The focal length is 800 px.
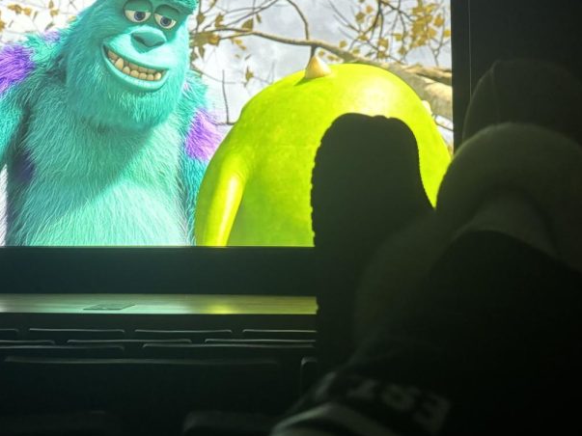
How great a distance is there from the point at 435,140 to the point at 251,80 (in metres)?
1.10

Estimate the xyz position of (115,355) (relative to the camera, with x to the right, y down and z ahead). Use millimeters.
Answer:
(-388, 302, 1769)

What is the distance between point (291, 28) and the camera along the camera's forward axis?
4.62 meters

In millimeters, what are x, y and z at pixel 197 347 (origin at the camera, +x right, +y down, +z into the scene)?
(-214, 293, 1834)

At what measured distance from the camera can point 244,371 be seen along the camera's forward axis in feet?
5.26

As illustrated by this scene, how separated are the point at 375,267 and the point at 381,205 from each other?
6 centimetres

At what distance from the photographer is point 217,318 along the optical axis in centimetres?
348

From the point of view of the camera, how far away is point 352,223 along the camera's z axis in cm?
81

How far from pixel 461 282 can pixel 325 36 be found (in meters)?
4.33

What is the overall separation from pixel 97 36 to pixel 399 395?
463 centimetres

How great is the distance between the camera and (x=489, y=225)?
487mm

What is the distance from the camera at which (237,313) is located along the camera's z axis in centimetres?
353

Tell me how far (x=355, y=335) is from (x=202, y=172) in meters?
3.95

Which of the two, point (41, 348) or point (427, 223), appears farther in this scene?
point (41, 348)

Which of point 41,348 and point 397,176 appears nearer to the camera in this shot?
point 397,176

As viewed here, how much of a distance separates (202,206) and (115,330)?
1.77m

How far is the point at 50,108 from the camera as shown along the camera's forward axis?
4.71 meters

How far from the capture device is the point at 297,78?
457 centimetres

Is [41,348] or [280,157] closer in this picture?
[41,348]

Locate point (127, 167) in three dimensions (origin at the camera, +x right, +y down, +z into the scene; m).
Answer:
(-0.96, -0.30, 4.66)

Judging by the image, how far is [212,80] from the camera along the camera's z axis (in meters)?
4.64

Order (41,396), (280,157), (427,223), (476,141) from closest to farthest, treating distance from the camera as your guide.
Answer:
1. (476,141)
2. (427,223)
3. (41,396)
4. (280,157)

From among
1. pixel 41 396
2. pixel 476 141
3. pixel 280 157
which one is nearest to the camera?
pixel 476 141
